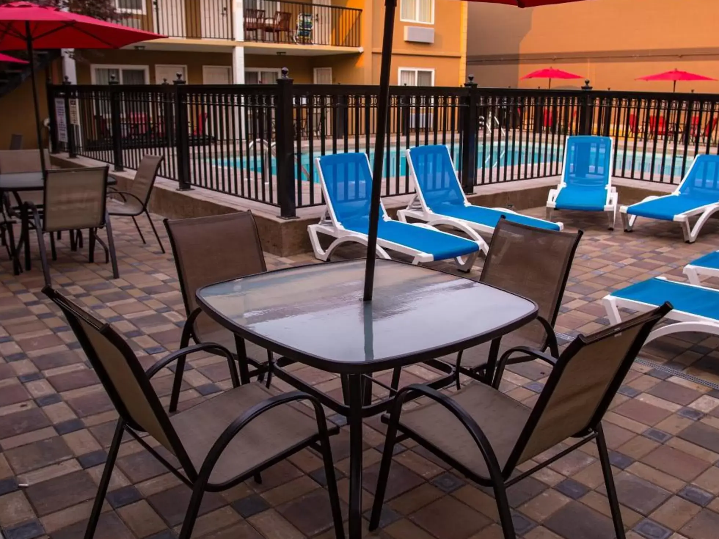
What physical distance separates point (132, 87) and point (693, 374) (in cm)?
813

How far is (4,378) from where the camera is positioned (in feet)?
12.5

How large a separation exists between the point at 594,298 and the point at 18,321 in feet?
13.8

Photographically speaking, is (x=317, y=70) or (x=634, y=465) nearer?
(x=634, y=465)

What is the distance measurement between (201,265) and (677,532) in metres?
2.40

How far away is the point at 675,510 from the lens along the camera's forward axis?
2619 mm

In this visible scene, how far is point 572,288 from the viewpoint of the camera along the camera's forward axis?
5.52 m

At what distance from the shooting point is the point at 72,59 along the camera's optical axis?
15.3m

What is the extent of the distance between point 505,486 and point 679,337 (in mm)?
2967

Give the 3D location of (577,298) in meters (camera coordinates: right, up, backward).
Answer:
(1.71, -0.23, -5.25)

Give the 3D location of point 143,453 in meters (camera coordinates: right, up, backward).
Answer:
(-0.96, -0.82, -3.09)

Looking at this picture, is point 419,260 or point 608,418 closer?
point 608,418

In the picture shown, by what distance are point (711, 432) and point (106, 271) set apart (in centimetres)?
493

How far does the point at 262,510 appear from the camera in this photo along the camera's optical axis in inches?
105

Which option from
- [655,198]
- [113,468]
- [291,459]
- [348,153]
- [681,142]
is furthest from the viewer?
[681,142]

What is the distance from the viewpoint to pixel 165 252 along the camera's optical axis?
22.3ft

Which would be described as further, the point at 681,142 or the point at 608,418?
the point at 681,142

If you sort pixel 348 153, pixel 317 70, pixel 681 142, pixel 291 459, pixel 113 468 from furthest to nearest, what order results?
pixel 317 70 > pixel 681 142 > pixel 348 153 > pixel 291 459 > pixel 113 468

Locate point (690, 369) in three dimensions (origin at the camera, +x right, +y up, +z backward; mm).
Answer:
(1958, -589, -3954)

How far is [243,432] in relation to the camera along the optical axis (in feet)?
7.87

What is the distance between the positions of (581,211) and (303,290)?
20.4 feet

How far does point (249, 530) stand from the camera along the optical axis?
8.33ft

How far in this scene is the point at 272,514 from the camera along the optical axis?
8.64 feet
